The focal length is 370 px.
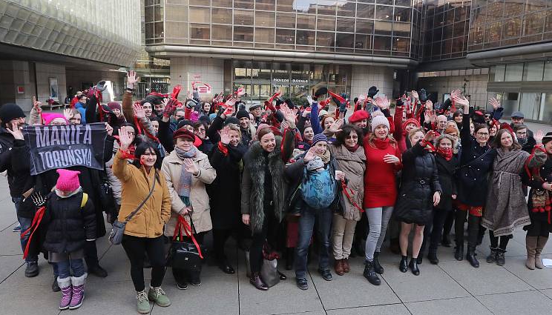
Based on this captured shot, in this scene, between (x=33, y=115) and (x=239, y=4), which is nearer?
(x=33, y=115)

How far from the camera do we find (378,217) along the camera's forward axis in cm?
452

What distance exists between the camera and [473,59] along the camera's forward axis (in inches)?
1320

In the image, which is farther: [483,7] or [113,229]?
[483,7]

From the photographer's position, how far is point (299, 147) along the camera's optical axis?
15.6ft

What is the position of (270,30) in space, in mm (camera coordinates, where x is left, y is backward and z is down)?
(571, -38204, -13259)

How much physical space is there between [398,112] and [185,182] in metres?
3.47

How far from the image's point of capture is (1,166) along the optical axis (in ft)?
13.3

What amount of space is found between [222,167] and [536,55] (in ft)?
101

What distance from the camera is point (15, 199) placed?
4429 mm

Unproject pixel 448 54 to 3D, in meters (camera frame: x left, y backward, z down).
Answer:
(-20.04, -42.50, -11.98)

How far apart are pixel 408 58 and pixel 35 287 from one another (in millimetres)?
43817

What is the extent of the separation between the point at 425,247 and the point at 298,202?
2.17 m

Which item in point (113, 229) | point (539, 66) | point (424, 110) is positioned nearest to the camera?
point (113, 229)

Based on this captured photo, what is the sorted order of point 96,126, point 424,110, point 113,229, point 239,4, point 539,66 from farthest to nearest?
point 239,4 → point 539,66 → point 424,110 → point 96,126 → point 113,229

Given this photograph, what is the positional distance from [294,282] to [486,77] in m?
43.6

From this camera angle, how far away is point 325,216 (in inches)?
172

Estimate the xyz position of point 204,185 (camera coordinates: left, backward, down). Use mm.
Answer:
(838, -4327, 330)

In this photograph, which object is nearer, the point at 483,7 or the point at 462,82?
the point at 483,7

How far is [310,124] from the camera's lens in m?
5.45

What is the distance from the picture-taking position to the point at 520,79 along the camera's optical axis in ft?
98.2

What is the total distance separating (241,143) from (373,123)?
165 centimetres

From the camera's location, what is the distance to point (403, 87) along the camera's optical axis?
5112cm
